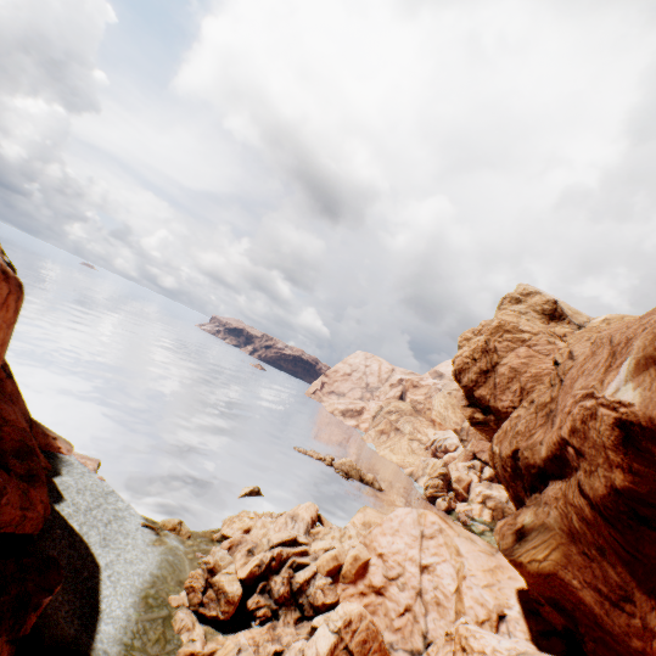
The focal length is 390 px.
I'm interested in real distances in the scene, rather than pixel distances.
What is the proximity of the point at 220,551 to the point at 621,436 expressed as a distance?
21756 millimetres

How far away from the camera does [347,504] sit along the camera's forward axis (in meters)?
54.2

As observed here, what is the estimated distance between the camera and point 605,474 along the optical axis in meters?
13.2

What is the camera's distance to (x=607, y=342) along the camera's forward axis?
53.6 feet

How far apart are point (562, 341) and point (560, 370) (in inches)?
1468

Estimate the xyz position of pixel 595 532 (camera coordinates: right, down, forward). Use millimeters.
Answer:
(9435, 7255, 14074)

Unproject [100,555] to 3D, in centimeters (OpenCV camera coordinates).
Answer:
(-1306, 1306, 2169)

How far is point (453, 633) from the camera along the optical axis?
1980 cm

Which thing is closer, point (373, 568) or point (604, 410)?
point (604, 410)

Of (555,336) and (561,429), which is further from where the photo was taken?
(555,336)

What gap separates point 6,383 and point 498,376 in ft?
169

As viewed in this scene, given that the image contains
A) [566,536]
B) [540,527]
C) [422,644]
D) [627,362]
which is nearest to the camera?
[627,362]

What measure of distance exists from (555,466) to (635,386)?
5271 mm

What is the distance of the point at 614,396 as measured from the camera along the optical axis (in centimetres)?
1319

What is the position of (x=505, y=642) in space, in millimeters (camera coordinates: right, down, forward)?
(7618, 13558, 16956)

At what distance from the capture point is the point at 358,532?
27.5 metres

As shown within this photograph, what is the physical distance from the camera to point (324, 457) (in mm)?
71113

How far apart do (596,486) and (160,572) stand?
23.6 m

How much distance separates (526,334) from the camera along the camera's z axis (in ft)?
170

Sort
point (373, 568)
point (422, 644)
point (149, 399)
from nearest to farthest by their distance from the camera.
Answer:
1. point (422, 644)
2. point (373, 568)
3. point (149, 399)

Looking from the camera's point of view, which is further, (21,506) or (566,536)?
(21,506)

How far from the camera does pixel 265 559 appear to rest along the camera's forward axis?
969 inches

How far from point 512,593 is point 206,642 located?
1616cm
